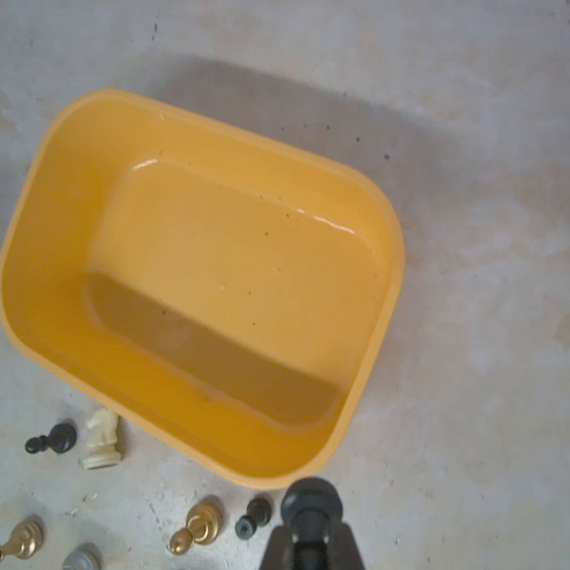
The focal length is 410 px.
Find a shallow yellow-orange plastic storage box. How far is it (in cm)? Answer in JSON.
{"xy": [200, 274], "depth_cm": 29.7}
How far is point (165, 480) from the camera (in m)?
0.29
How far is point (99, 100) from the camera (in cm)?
25.3
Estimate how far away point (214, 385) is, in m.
0.28
